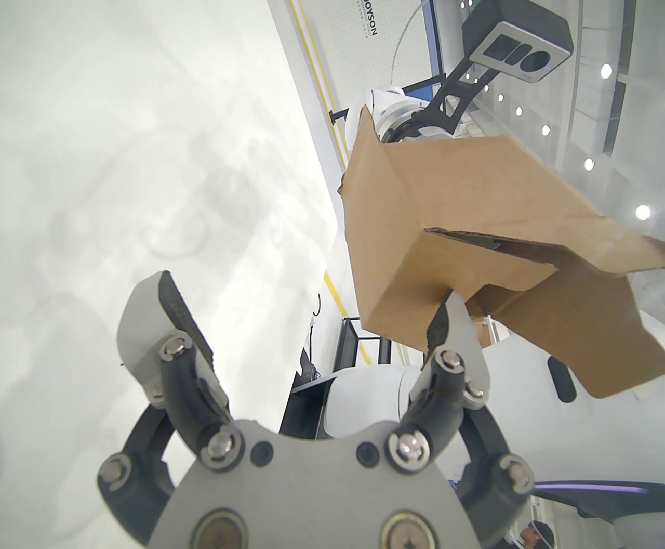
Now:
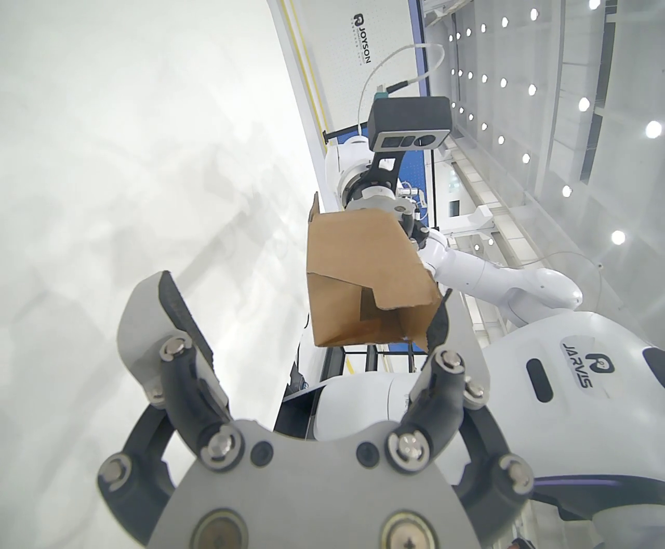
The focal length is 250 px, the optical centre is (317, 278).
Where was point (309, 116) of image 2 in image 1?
[313, 95]
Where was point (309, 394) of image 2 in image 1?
[320, 385]
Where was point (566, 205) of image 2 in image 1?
[588, 179]
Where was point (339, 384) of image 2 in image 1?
[349, 377]
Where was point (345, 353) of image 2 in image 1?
[358, 340]
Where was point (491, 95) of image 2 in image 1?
hidden
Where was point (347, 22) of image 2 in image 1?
out of view
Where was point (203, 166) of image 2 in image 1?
[190, 161]
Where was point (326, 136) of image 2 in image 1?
[333, 116]
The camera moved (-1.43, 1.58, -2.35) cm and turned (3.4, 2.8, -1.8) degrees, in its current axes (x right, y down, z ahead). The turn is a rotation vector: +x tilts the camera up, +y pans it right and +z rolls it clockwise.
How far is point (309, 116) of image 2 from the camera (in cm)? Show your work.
Match in image 1: (313, 95)
Lens distortion: small
Corrected for the turn = (313, 95) rotated by (-3.4, -2.8, 1.8) degrees = (306, 116)
Shift in x = 306 - 309 = -3 px, too small to triangulate
Depth ≈ 258.5 cm
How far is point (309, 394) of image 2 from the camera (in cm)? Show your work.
Match in image 1: (320, 385)
Lens distortion: small
Corrected for the turn = (320, 385) rotated by (-3.4, -2.8, 1.8) degrees = (304, 403)
Shift in y = 403 - 394 = 9 px, too small to triangulate
Depth ≈ 74.6 cm
